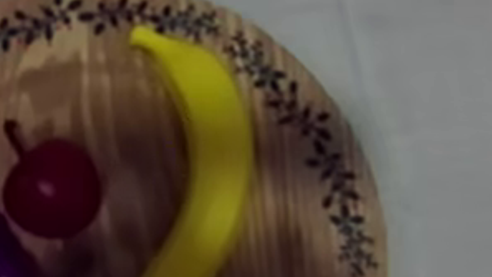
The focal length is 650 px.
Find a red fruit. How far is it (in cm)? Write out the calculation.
Pixel: (53, 188)
Edge pixels: (50, 238), (53, 140)
Span in the image = sqrt((53 - 50)^2 + (238 - 140)^2) = 98 px
Physical span: about 4.5 cm
Distance from the camera = focal length * physical span / span in the image = 650 * 4.5 / 98 = 29.8 cm
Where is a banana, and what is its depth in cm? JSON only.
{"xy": [192, 254], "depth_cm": 29.8}
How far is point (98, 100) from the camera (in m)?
0.330
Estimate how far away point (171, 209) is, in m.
0.330
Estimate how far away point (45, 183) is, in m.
0.279
